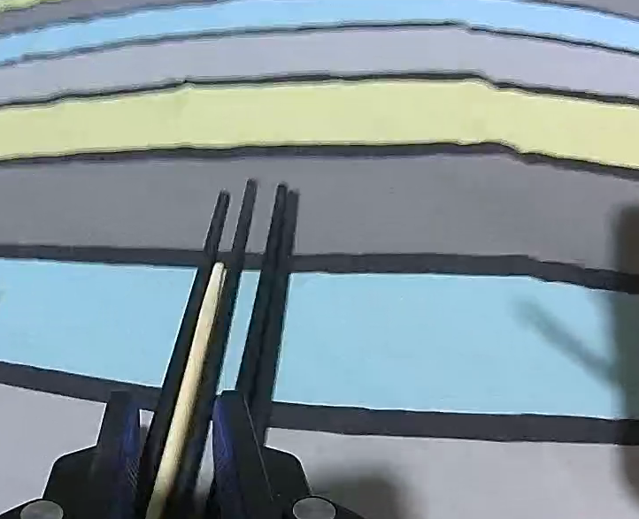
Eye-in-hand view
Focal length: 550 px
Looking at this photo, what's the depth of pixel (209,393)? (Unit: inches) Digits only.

6

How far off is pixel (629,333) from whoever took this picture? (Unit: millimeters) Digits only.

149

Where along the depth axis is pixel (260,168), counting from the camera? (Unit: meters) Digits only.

0.20

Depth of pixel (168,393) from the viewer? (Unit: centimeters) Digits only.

15

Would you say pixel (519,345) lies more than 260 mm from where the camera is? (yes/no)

No.

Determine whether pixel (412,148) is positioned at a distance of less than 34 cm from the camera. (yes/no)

Yes.

